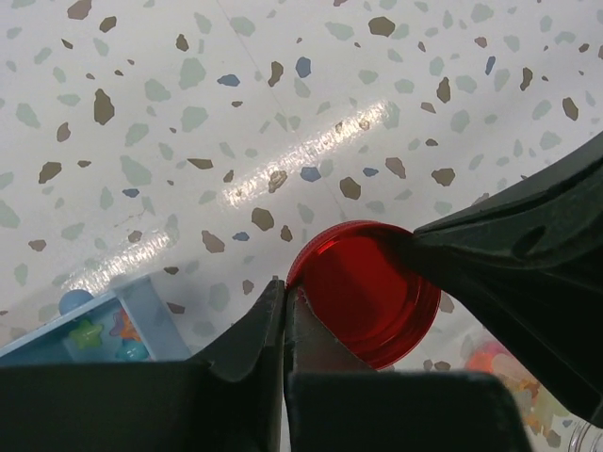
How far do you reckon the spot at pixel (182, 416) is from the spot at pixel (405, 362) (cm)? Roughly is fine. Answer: 29 cm
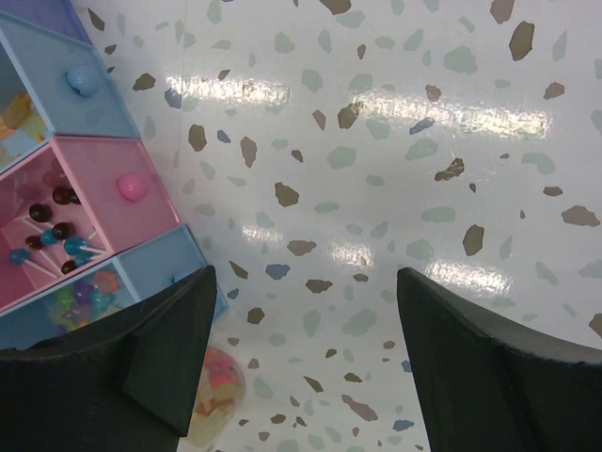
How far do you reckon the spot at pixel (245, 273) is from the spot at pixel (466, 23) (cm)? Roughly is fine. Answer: 22 cm
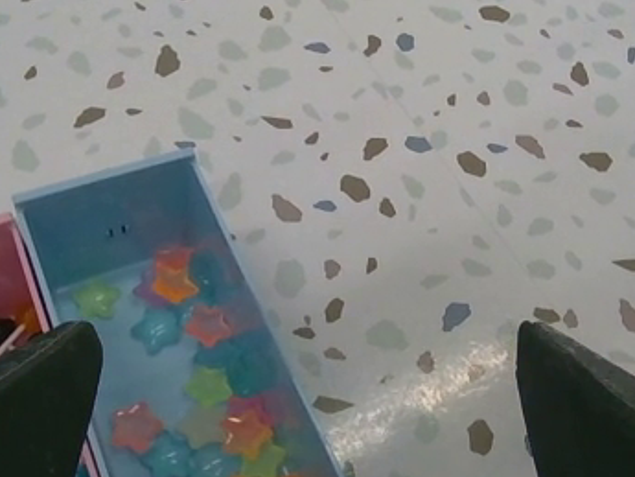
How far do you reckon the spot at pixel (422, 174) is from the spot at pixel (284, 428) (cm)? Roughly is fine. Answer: 17 cm
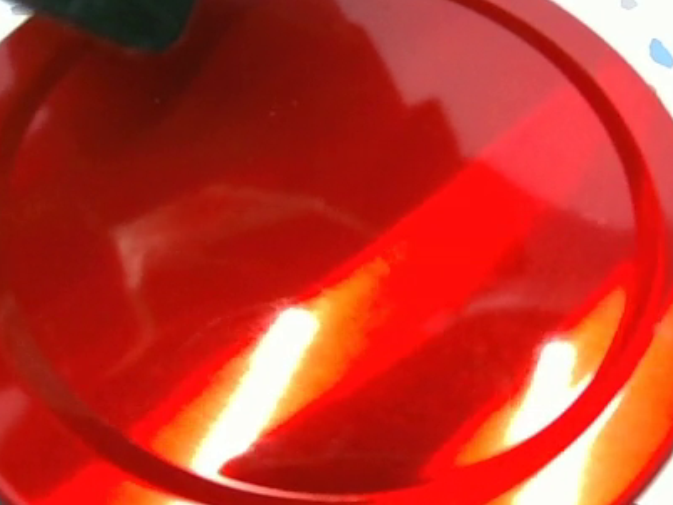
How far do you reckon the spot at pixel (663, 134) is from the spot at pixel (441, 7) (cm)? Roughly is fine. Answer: 2 cm
